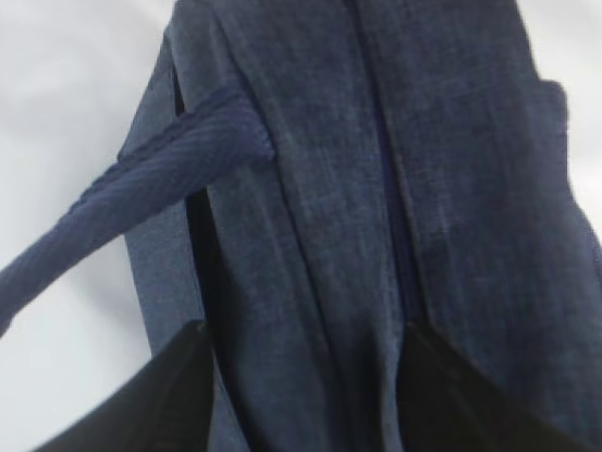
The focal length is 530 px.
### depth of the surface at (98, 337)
The depth is 28.1 cm.

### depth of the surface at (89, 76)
The depth is 29.0 cm.

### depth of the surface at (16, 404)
The depth is 26.8 cm.

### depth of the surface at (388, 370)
The depth is 12.9 cm.

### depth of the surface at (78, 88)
The depth is 28.8 cm.

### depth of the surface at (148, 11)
The depth is 30.2 cm.

